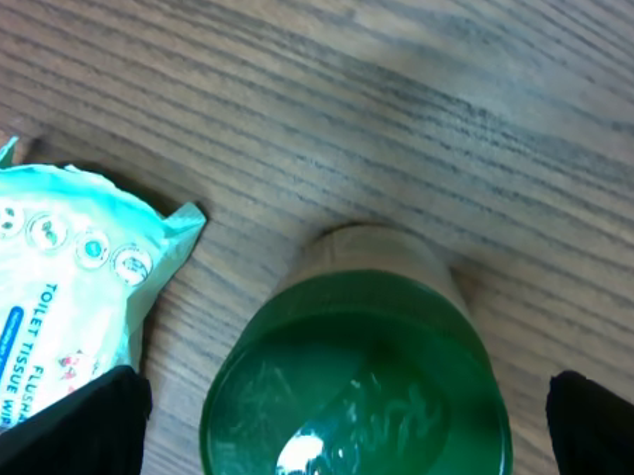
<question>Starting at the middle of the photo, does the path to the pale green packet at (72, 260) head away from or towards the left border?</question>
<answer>towards</answer>
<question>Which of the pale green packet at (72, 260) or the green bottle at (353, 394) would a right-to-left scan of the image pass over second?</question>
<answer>the pale green packet</answer>
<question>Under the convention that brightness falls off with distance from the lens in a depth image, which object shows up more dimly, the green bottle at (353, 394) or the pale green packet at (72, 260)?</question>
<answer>the pale green packet</answer>
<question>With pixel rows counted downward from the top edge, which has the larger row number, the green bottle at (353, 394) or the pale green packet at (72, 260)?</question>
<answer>the green bottle</answer>
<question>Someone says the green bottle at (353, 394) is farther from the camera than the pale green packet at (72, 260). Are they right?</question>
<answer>no</answer>
